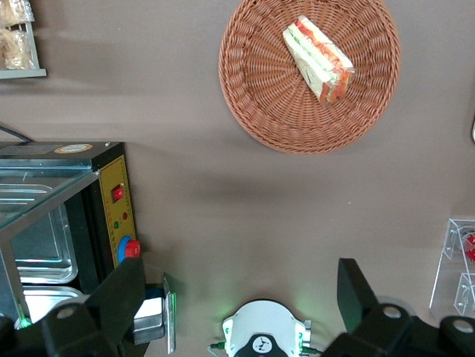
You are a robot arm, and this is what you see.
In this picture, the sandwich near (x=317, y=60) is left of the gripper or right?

Right

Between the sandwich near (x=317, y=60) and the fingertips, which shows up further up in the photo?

The sandwich near (x=317, y=60)

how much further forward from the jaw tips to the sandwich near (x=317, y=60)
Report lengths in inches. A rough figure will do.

14 in

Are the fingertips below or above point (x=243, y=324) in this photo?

Above

